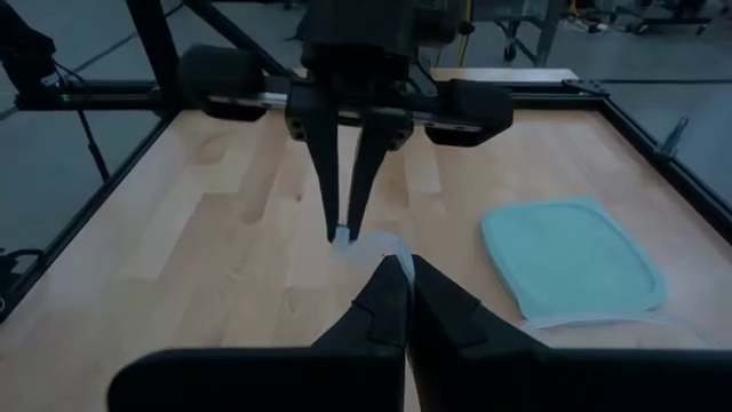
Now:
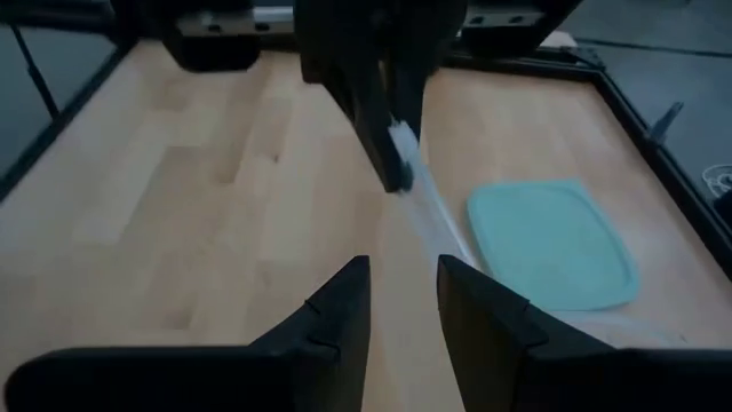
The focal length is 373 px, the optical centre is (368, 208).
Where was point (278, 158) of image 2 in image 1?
[301, 198]
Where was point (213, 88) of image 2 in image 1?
[242, 144]
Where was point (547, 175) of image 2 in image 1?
[559, 195]
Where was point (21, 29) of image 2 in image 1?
[85, 112]
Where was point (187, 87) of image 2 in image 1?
[220, 144]
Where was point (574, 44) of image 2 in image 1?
[575, 77]
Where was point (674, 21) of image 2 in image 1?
[686, 54]
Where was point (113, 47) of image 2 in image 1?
[159, 119]
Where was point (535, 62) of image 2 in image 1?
[538, 96]
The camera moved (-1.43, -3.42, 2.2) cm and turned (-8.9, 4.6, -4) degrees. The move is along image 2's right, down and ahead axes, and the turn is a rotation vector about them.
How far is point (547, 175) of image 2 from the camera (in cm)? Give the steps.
In image 1: (559, 195)
Lens distortion: small
With the camera's turn undone = (559, 195) rotated by (8.9, -4.6, 4) degrees = (527, 150)
Parallax in y = 150 − 175 = -25 px
Pixels from centre = 150 − 208 = -58 px
Depth = (focal length × move down − pixels from centre × move ahead) / parallax = (373 × (-3.42) − (-58) × 2.2) / (-25) = (-1275.66 − (-127.6)) / (-25) = -1148.06 / (-25) = 45.9 cm
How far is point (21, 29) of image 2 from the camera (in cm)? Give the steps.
In image 1: (85, 112)
Lens distortion: small
With the camera's turn undone = (85, 112) rotated by (8.9, -4.6, 4) degrees = (25, 14)
Parallax in y = 14 − 29 = -15 px
Pixels from centre = 14 − 208 = -194 px
Depth = (focal length × move down − pixels from centre × move ahead) / parallax = (373 × (-3.42) − (-194) × 2.2) / (-15) = (-1275.66 − (-426.8)) / (-15) = -848.86 / (-15) = 56.6 cm
